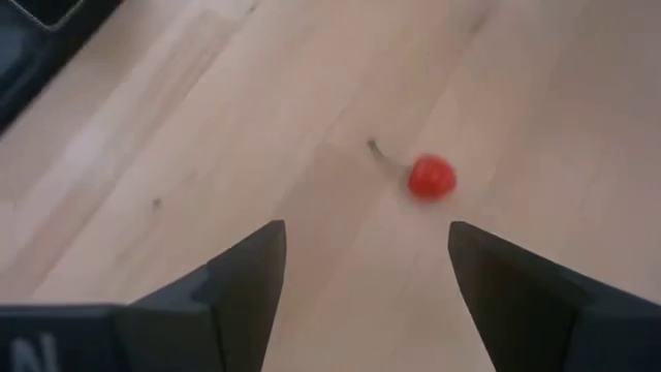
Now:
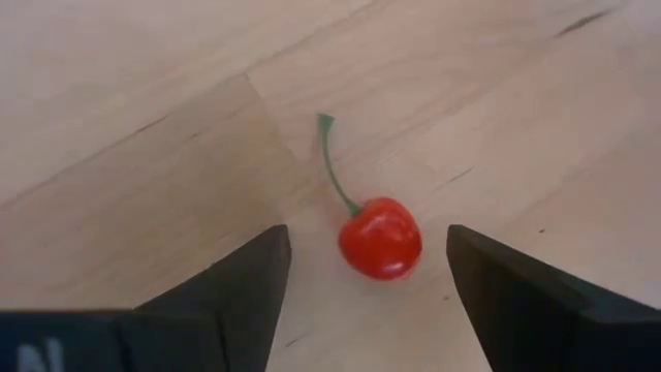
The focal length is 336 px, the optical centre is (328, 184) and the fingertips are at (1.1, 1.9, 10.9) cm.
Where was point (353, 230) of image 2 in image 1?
[413, 176]
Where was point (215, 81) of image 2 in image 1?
[313, 151]
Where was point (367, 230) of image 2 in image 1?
[421, 173]
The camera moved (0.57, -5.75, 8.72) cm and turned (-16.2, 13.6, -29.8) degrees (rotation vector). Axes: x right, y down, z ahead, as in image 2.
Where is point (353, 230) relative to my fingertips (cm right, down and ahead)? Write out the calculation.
Same point in image 1: (413, 176)
Lens distortion: small
With the camera's turn undone = (413, 176) rotated by (16.2, -13.6, 29.8) degrees = (353, 107)
Parallax in y = 107 - 230 = -123 px
Pixels from centre = 107 - 184 = -77 px
Depth = (focal length * move down - pixels from centre * move ahead) / parallax = (336 * (-5.75) - (-77) * 8.72) / (-123) = (-1932 - (-671.44)) / (-123) = -1260.56 / (-123) = 10.2 cm
Right of the camera = (x - centre x) * depth / focal length = (353 - 328) * 10.2 / 336 = 0.8 cm
Down from the camera = (y - centre y) * depth / focal length = (230 - 184) * 10.2 / 336 = 1.4 cm
From the fingertips = (right, down, depth) - fingertips = (0.8, 1.4, 10.2) - (1.1, 1.9, 10.9) = (-0.3, -0.5, -0.7) cm
Between the fingers? yes
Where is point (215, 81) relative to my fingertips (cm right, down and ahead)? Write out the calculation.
Same point in image 1: (313, 151)
Lens distortion: small
With the camera's turn undone = (313, 151) rotated by (16.2, -13.6, 29.8) degrees = (277, 25)
Parallax in x = 277 - 215 = 62 px
Pixels from centre = 277 - 328 = -51 px
Depth = (focal length * move right - pixels from centre * move ahead) / parallax = (336 * 0.57 - (-51) * 8.72) / 62 = (191.52 - (-444.72)) / 62 = 636.24 / 62 = 10.3 cm
Right of the camera = (x - centre x) * depth / focal length = (215 - 328) * 10.3 / 336 = -3.5 cm
Down from the camera = (y - centre y) * depth / focal length = (81 - 184) * 10.3 / 336 = -3.2 cm
From the fingertips = (right, down, depth) - fingertips = (-3.5, -3.2, 10.3) - (1.1, 1.9, 10.9) = (-4.6, -5.1, -0.6) cm
Between the fingers? no
